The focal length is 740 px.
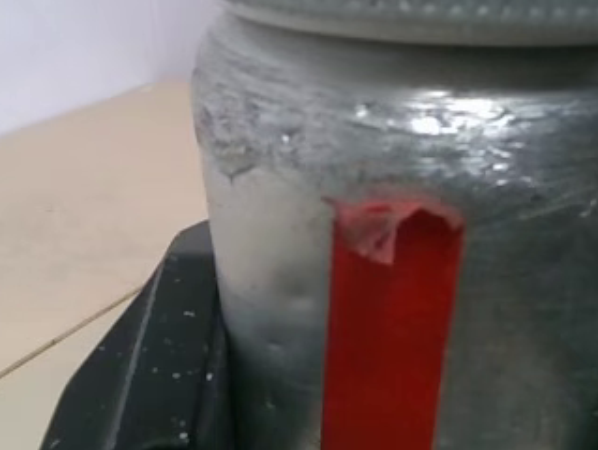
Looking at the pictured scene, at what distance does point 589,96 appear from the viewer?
0.176ft

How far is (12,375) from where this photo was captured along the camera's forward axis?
317mm

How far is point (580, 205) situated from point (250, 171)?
25mm

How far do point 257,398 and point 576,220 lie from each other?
3.2 centimetres

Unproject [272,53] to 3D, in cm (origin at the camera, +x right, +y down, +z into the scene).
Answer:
(-0.2, -1.3, 5.7)

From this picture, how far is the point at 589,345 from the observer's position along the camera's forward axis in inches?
2.36

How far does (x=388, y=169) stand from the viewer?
54 millimetres

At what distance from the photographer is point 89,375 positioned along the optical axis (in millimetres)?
65

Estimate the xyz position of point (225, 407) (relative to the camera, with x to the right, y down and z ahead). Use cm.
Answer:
(-0.7, 1.6, 6.8)

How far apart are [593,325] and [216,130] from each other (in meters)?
0.034

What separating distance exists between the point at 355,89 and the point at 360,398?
25 millimetres

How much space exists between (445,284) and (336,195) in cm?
1.0

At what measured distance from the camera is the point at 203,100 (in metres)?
0.062

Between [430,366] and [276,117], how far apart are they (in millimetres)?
23

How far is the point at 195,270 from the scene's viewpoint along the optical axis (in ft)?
0.245

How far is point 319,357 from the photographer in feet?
0.202

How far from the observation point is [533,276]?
0.055 m

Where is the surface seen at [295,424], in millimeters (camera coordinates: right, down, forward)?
(0, 17, 66)
